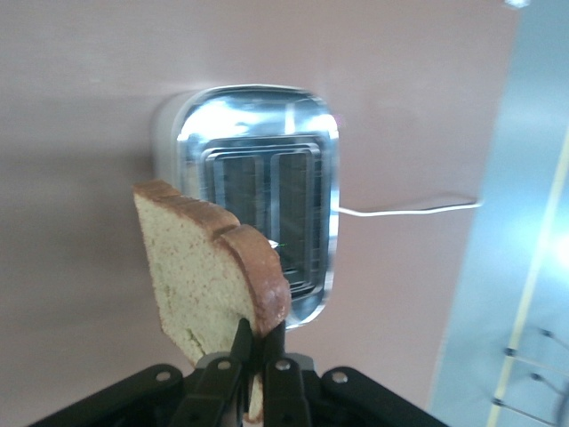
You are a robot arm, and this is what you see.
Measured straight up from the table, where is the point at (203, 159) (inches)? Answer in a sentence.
It's 7.2 inches up.
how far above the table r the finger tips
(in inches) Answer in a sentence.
The tips are 13.4 inches up.
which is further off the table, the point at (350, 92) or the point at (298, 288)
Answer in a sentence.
It's the point at (298, 288).
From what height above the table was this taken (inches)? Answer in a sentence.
It's 18.5 inches up.
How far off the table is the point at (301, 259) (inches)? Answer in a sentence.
It's 6.7 inches up.
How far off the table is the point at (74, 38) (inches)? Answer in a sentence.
Its height is 0.0 inches.
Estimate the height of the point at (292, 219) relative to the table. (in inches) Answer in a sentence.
Its height is 6.5 inches.
